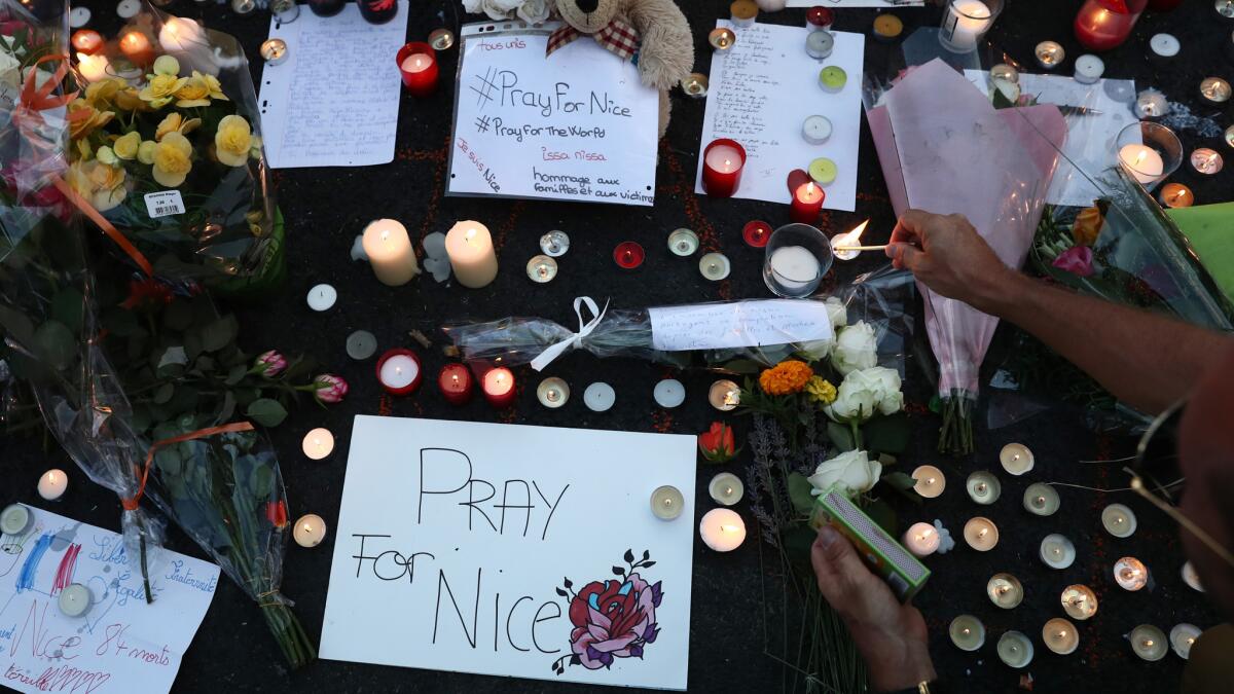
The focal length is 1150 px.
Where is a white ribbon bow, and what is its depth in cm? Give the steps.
Pixel: (574, 337)
Edges: (537, 369), (605, 301)
Apparent size = sqrt((605 - 537)**2 + (369 - 301)**2) = 96 px
Actual size ~ 11.5 cm
Distance from the camera = focal length * actual size / apparent size = 1150 * 11.5 / 96 = 137.8 cm
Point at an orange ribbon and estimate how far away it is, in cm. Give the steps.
Pixel: (178, 440)
Edges: (119, 499), (246, 422)
Apparent size = sqrt((246 - 119)**2 + (499 - 422)**2) = 149 px
Actual size ~ 16.9 cm
Distance from the camera = focal length * actual size / apparent size = 1150 * 16.9 / 149 = 130.4 cm
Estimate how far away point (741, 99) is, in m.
1.57
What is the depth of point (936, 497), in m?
1.35
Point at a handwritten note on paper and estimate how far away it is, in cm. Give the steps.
Pixel: (512, 553)
Edges: (334, 542), (690, 564)
Apparent size = sqrt((690 - 334)**2 + (564 - 542)**2) = 357 px
Actual size ~ 41.1 cm
Distance from the camera = focal length * actual size / apparent size = 1150 * 41.1 / 357 = 132.4 cm
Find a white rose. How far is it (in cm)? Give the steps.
Pixel: (846, 473)
Edges: (809, 479), (881, 468)
Apparent size = sqrt((881 - 809)**2 + (479 - 468)**2) = 73 px
Actual size ~ 8.0 cm
Distance from the camera = focal length * actual size / apparent size = 1150 * 8.0 / 73 = 126.0 cm
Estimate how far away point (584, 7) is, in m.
1.41
